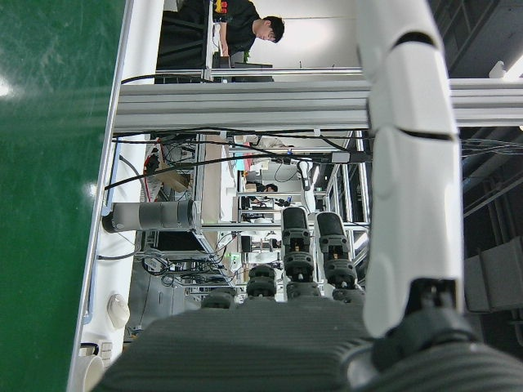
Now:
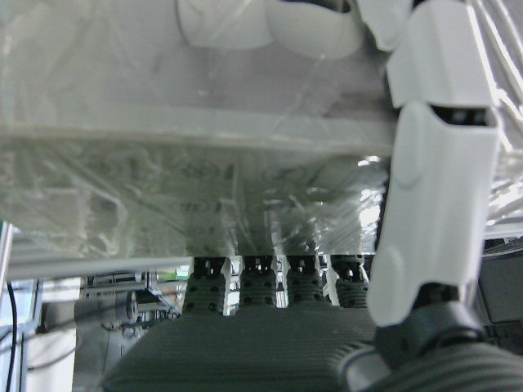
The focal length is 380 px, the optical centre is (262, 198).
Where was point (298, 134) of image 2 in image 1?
out of view
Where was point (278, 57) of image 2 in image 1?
out of view
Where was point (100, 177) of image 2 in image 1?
out of view
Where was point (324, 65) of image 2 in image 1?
out of view
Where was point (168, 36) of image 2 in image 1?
out of view
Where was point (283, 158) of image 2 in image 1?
out of view
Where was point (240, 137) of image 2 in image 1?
out of view
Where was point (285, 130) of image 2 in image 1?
out of view
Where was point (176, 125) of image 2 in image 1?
out of view
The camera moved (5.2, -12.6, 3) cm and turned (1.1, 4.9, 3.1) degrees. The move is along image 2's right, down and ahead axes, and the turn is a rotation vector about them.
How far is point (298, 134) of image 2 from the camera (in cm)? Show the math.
In image 1: out of view, so can't triangulate
Estimated depth ≈ 11.3 cm
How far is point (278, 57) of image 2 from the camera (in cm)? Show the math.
In image 1: out of view, so can't triangulate
Estimated depth ≈ 11.9 cm
